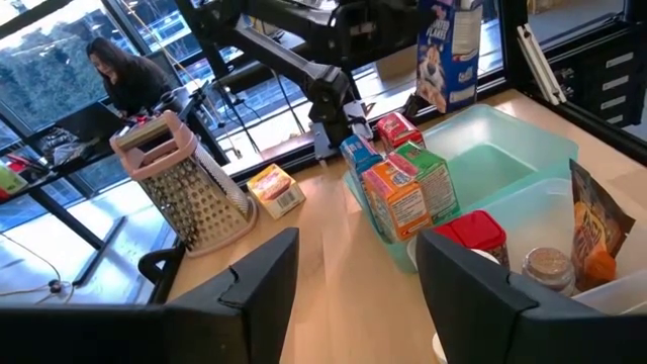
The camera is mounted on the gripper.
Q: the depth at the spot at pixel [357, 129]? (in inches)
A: approximately 25.2 inches
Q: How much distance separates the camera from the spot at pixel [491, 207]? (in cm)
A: approximately 36.0 centimeters
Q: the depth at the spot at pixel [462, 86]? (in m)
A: approximately 0.382 meters
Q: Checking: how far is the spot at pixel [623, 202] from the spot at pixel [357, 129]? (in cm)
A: approximately 41.0 centimeters
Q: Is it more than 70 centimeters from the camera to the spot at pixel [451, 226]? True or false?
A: false
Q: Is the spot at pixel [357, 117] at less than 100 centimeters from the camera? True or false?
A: true
